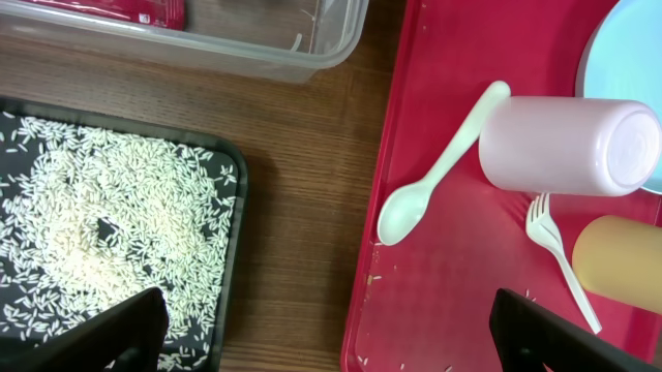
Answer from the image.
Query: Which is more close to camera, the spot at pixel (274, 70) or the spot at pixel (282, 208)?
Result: spot at pixel (274, 70)
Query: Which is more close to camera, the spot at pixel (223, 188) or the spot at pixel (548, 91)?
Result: spot at pixel (223, 188)
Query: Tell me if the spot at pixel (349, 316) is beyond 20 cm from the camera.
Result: Yes.
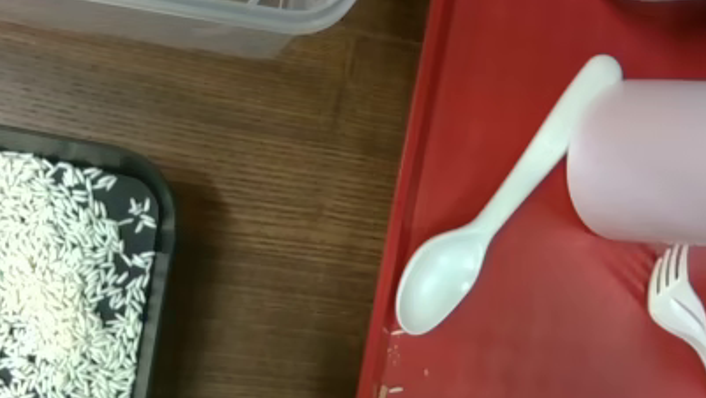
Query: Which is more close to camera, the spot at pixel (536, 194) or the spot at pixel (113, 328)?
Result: spot at pixel (113, 328)
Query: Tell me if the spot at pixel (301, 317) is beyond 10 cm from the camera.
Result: Yes.
